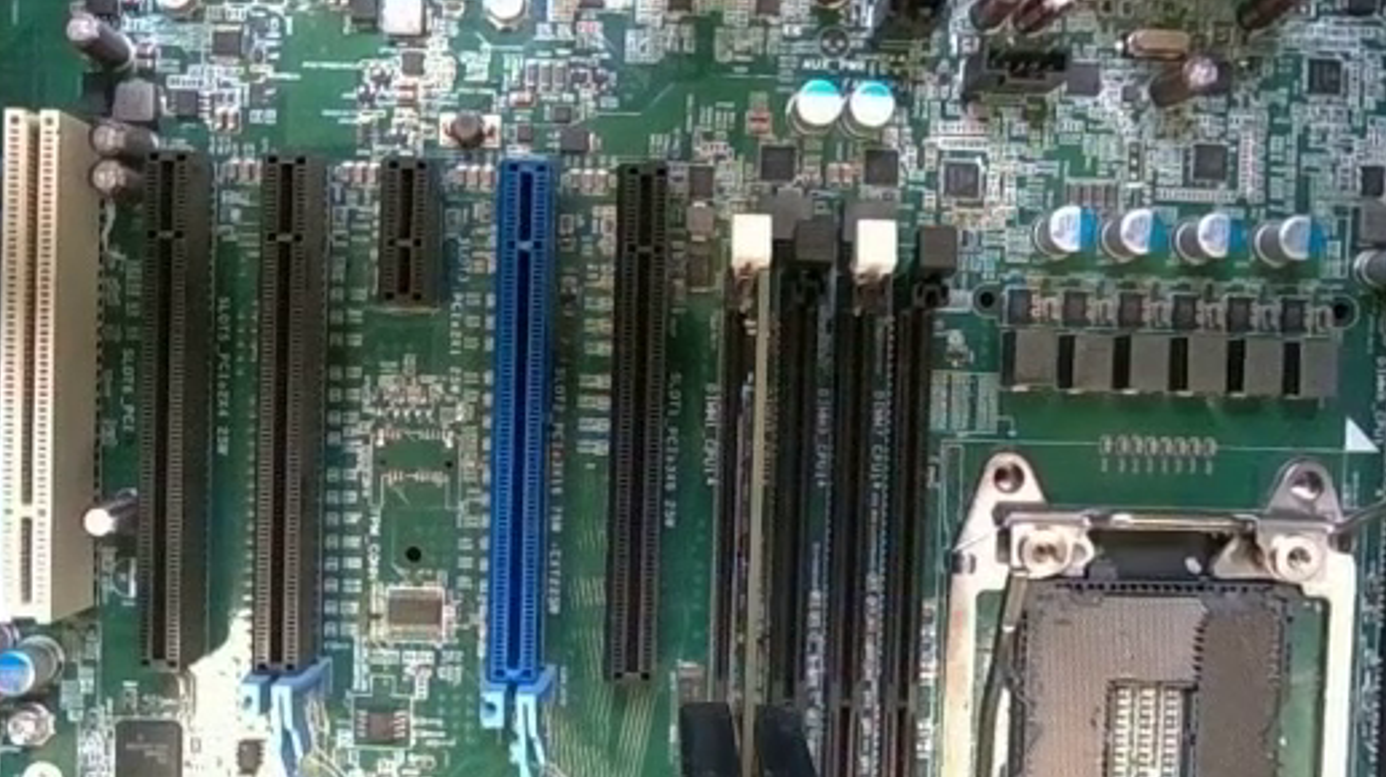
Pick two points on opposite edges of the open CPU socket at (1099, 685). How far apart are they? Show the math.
True size ~ 7.6 cm
Opposite edges: (947, 679), (1349, 695)
Size in pixels = sqrt((1349 - 947)**2 + (695 - 679)**2) = 402 px
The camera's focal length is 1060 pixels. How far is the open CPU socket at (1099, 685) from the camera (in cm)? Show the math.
Distance from the camera = focal length * true size / size in pixels = 1060 * 7.6 / 402 = 20.0 cm
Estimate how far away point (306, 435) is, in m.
0.18
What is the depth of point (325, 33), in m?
0.19
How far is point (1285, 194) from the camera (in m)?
0.19
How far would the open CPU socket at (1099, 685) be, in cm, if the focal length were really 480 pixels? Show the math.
Distance from the camera = focal length * true size / size in pixels = 480 * 7.6 / 402 = 9.1 cm
